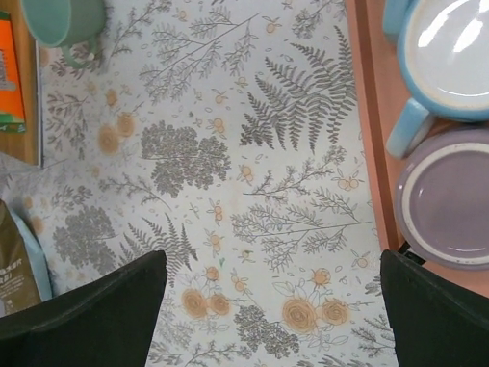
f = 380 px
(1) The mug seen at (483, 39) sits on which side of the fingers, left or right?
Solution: Right, I think.
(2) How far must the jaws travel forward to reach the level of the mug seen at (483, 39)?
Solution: The mug seen at (483, 39) is 4.2 in ahead.
